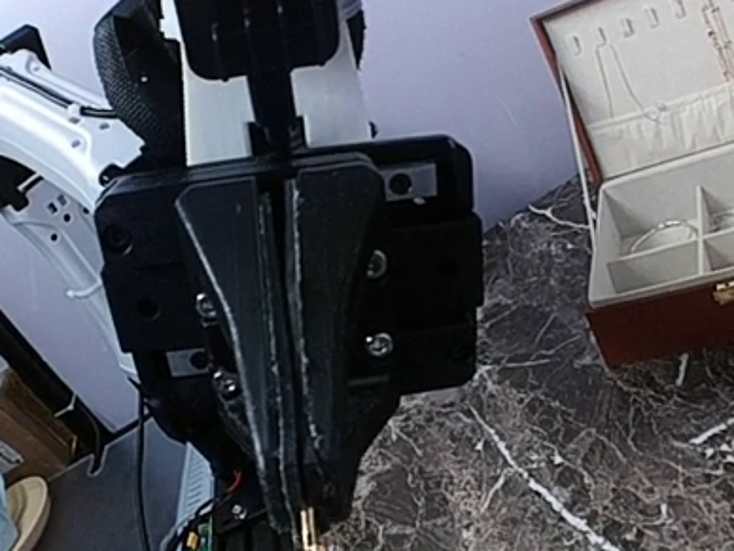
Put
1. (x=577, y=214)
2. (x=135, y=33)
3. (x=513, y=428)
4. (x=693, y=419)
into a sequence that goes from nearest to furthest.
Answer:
1. (x=135, y=33)
2. (x=693, y=419)
3. (x=513, y=428)
4. (x=577, y=214)

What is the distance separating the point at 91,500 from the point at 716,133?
0.80 m

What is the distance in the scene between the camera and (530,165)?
790 mm

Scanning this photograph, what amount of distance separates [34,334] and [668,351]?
0.73 m

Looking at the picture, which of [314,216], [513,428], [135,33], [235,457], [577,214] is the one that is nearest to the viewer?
[314,216]

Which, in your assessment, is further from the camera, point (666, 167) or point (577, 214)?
point (577, 214)

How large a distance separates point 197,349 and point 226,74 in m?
0.07

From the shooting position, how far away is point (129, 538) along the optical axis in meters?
0.62

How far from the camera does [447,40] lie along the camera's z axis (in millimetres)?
716

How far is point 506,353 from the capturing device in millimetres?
558

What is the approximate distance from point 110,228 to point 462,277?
0.09m

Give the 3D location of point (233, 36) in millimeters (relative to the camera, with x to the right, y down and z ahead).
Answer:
(-28, -51, 130)

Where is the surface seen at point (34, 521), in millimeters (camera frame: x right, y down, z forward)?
(-419, 312, 707)

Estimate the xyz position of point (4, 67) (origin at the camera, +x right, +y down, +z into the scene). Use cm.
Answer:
(-23.7, -13.6, 36.4)

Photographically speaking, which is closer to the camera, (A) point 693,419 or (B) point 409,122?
(A) point 693,419

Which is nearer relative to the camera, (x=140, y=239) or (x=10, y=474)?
(x=140, y=239)

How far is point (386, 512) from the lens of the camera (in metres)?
0.48

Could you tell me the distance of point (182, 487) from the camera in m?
0.64

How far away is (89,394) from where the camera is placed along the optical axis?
31.89 inches

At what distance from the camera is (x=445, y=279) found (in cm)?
16.7

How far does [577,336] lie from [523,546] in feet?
0.65

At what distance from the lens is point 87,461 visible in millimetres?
818

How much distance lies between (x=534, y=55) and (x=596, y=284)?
0.39 metres
